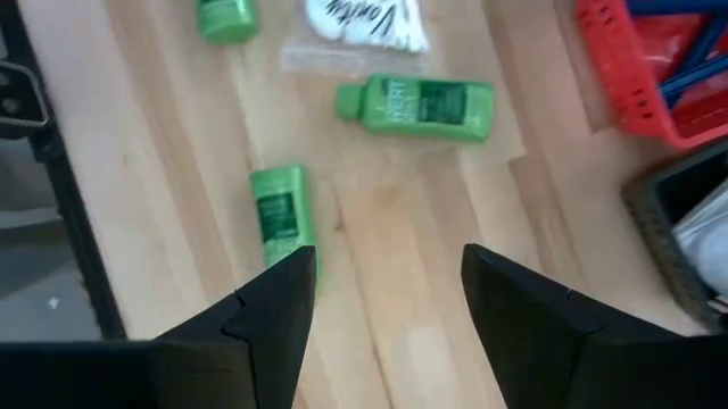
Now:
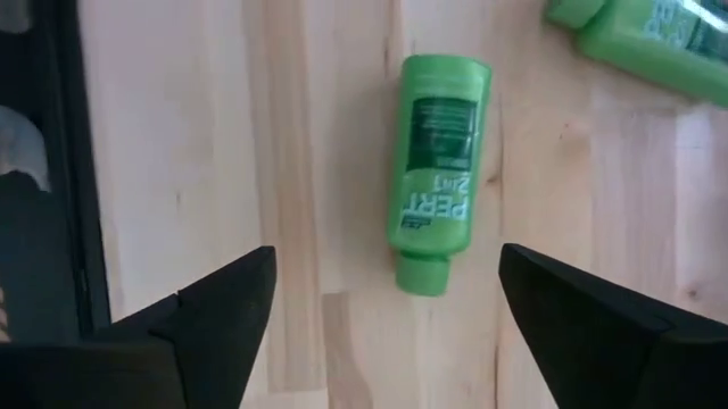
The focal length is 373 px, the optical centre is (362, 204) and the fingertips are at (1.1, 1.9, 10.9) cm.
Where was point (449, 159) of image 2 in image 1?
[284, 231]
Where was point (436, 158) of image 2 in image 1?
[276, 232]
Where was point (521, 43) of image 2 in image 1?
[333, 132]
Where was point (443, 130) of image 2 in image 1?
[275, 215]
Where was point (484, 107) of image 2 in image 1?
[303, 190]
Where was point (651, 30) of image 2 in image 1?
[391, 116]
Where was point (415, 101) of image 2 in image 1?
[257, 201]
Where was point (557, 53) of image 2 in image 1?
[359, 133]
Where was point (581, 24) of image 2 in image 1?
[356, 118]
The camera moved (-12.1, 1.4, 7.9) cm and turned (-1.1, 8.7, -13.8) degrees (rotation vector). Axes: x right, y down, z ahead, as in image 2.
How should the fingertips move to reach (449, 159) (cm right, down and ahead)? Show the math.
Same point in image 1: (284, 231)
Lens distortion: small
Without the rotation = (284, 231) rotated by (1.1, -8.7, 13.8) degrees = (219, 198)
Disparity in x = 219 - 449 = -230 px
Pixels from centre = 219 - 362 = -143 px
Depth = (focal length × move right - pixels from centre × move ahead) / disparity = (373 × (-12.1) - (-143) × 7.9) / (-230) = (-4513.3 - (-1129.7)) / (-230) = -3383.6 / (-230) = 14.7 cm
Right of the camera = (x - centre x) × depth / focal length = (449 - 362) × 14.7 / 373 = 3.4 cm
Down from the camera = (y - centre y) × depth / focal length = (159 - 204) × 14.7 / 373 = -1.8 cm
Offset = (right, down, depth) - fingertips = (3.4, -1.8, 14.7) - (1.1, 1.9, 10.9) = (2.3, -3.7, 3.8) cm
Is that point where the fingertips would close? no
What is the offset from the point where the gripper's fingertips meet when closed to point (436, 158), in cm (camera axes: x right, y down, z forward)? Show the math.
Same point in image 1: (276, 232)
Lens distortion: small
Without the rotation = (276, 232) rotated by (1.1, -8.7, 13.8) degrees = (211, 197)
Disparity in x = 211 - 436 = -225 px
Pixels from centre = 211 - 362 = -151 px
Depth = (focal length × move right - pixels from centre × move ahead) / disparity = (373 × (-12.1) - (-151) × 7.9) / (-225) = (-4513.3 - (-1192.9)) / (-225) = -3320.4 / (-225) = 14.8 cm
Right of the camera = (x - centre x) × depth / focal length = (436 - 362) × 14.8 / 373 = 2.9 cm
Down from the camera = (y - centre y) × depth / focal length = (158 - 204) × 14.8 / 373 = -1.8 cm
Offset = (right, down, depth) - fingertips = (2.9, -1.8, 14.8) - (1.1, 1.9, 10.9) = (1.8, -3.7, 3.9) cm
Is that point where the fingertips would close? no
